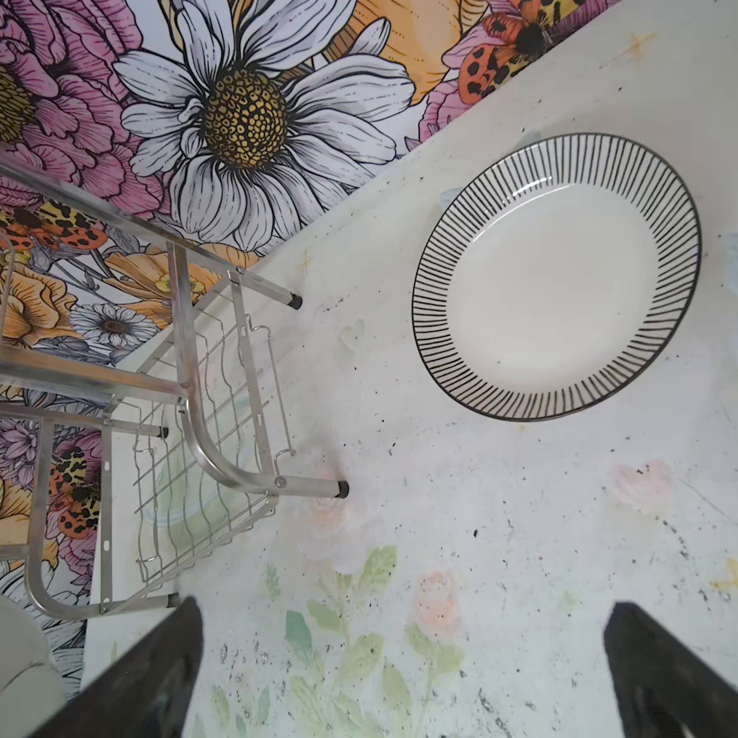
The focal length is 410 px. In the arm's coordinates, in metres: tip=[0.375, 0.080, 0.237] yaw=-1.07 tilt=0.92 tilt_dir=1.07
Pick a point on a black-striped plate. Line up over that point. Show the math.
Black-striped plate: at (558, 272)
Spot straight below the gripper: (598, 551)
Error right in the image: about -0.004 m
Error up in the image: about 0.193 m
Image right, in the arm's axes = (cos(yaw), sin(yaw)) = (cos(-1.07), sin(-1.07)) = (0.480, -0.877)
Image up, in the arm's axes = (-sin(yaw), cos(yaw)) = (0.877, 0.480)
Move = error right * image right + error up * image up = -0.004 * (0.480, -0.877) + 0.193 * (0.877, 0.480) = (0.167, 0.096) m
Goal = tip + move = (0.375, 0.080) + (0.167, 0.096) = (0.542, 0.176) m
Length of the move = sqrt(0.167^2 + 0.096^2) = 0.193 m
Lined up before moving (within 0.02 m)? 0.193 >= 0.02, so no
